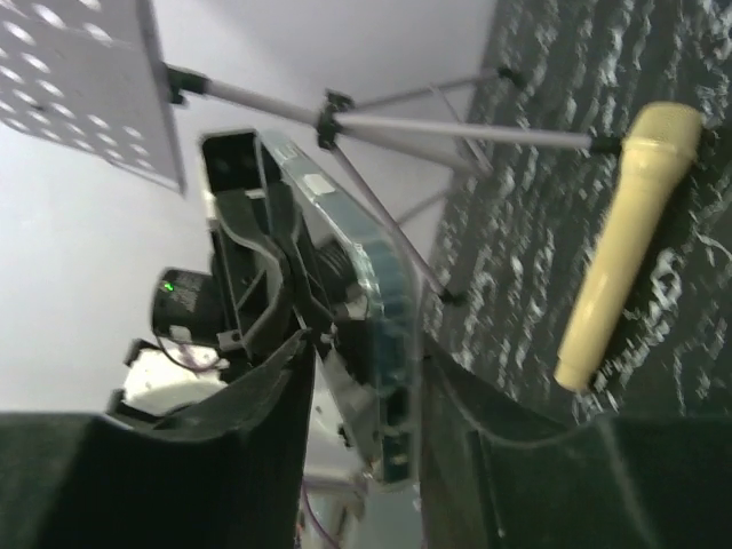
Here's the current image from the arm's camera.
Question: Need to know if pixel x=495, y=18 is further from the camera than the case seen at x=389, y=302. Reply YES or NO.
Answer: YES

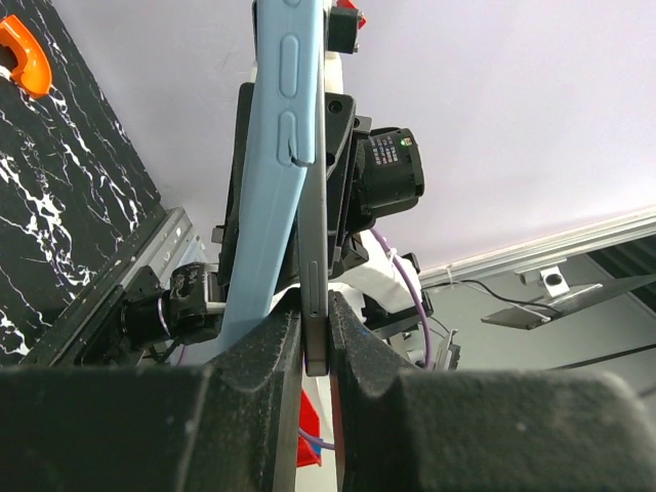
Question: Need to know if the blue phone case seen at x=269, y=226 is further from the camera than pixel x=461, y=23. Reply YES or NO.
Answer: NO

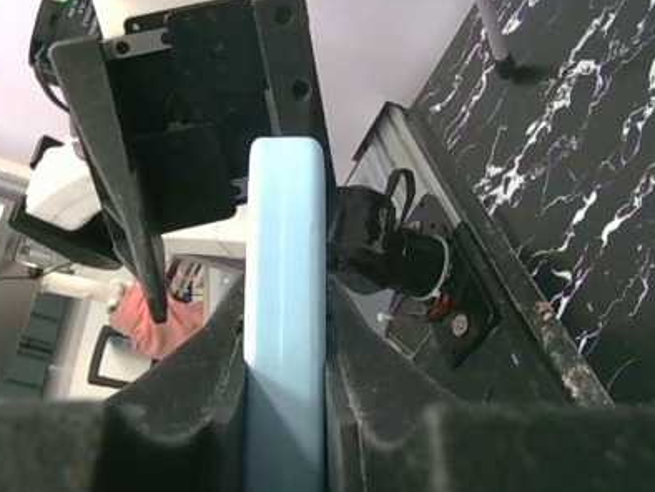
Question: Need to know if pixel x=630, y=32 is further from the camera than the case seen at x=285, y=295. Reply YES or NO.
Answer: YES

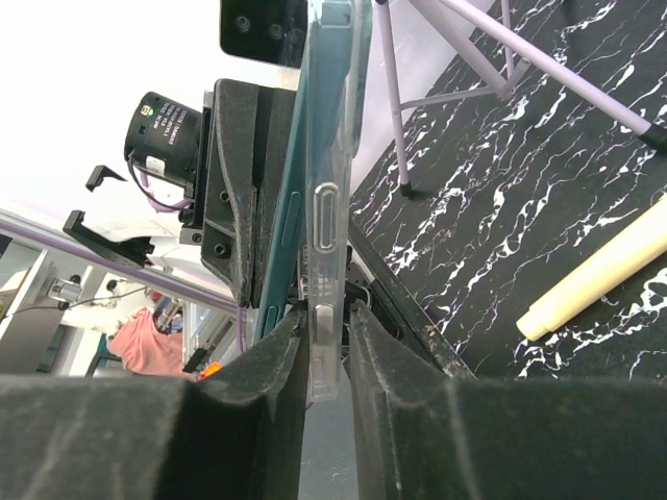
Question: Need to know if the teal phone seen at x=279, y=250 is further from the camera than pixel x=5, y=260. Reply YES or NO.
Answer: NO

